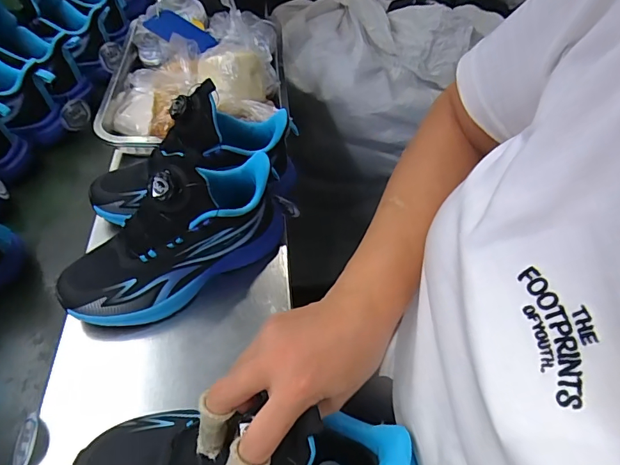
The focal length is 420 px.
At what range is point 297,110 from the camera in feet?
3.048

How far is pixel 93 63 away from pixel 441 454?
74.4cm

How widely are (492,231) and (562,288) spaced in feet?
0.128

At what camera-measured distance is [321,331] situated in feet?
0.890

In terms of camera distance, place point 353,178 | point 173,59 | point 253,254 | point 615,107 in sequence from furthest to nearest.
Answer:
point 353,178 → point 173,59 → point 253,254 → point 615,107

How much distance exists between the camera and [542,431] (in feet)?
0.563

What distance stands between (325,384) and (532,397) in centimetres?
11.9

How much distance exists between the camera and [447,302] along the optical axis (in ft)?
0.779

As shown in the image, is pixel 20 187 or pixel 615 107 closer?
pixel 615 107

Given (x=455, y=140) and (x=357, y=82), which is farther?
(x=357, y=82)

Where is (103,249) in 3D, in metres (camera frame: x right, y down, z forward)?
(-0.208, 0.017, 0.422)

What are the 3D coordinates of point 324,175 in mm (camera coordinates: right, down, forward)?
(36, -144, 1068)

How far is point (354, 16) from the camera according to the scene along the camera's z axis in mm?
1061

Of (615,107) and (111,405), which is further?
(111,405)

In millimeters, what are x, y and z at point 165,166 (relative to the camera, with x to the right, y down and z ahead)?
(-137, -62, 395)

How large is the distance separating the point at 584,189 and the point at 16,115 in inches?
25.89

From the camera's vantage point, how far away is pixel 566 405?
0.171 m

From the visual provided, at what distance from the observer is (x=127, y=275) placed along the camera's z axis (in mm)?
411

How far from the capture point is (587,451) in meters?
0.160

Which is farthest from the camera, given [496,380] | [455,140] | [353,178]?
[353,178]

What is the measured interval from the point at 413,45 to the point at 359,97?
0.229 m

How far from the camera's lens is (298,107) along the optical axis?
924 mm

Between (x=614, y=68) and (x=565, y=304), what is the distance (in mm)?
98
